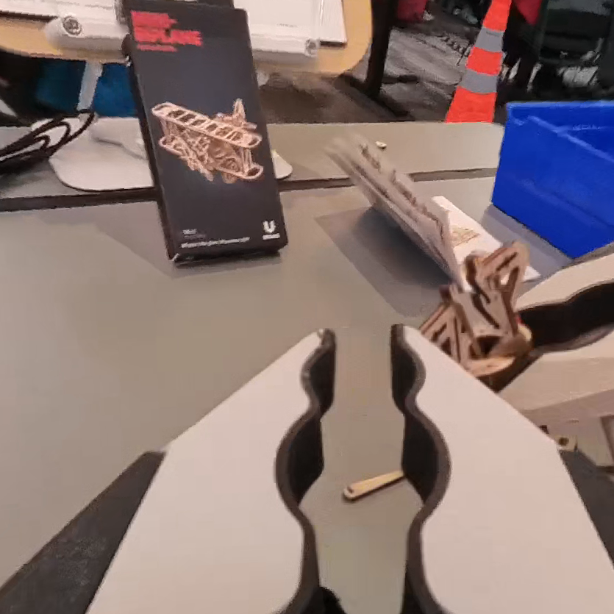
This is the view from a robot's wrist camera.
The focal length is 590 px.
Which is further off, pixel [18, 156] or the loose wooden stick at [373, 484]? Tell me briefly.
Pixel [18, 156] is more distant.
How far into the scene is pixel [150, 290], counting from the camera? Round it. Tell me briefly.
Somewhere near 0.46 metres.
Order pixel [611, 210] and pixel [350, 359] by distance to the camera: which is closest? Tell me briefly.
Pixel [350, 359] is nearer.
What's the z-distance of pixel [275, 376] from the camera? Round it. Tell me briefly.
Looks like 0.12 metres.
From where this photo was taken, how far away is pixel [532, 449]? Round it. Tell me briefly.
The camera is 0.09 metres from pixel [532, 449].
So how far away from us is pixel [536, 251] in this picture? Round it. Tell me briefly.
About 0.59 metres.
